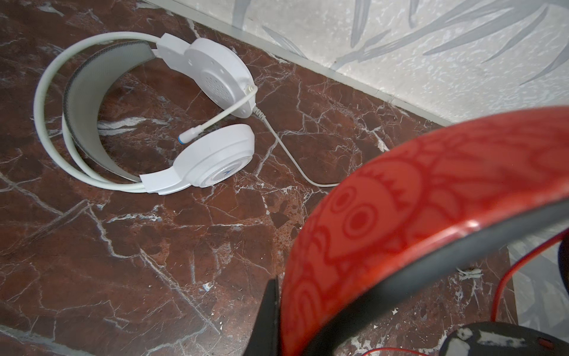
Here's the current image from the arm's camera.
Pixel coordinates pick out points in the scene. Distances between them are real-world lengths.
what is distance between the spot at <265, 261> and the spot at <311, 205>
Around 11.1 centimetres.
Depth estimate for the spot at <485, 278>, please.
Depth: 47.0 centimetres.
From this vantage point, how far off is the spot at <188, 168>?
20.2 centimetres.
Is it the spot at <331, 159> or the spot at <93, 121> that's farther from the camera?
The spot at <331, 159>, by depth.
Which lies at a shorter distance from the camera: the spot at <139, 248> or the spot at <265, 261>?
The spot at <139, 248> sits closer.
I want to know how far the spot at <311, 205> is from the camera.
The depth is 33.6 centimetres.
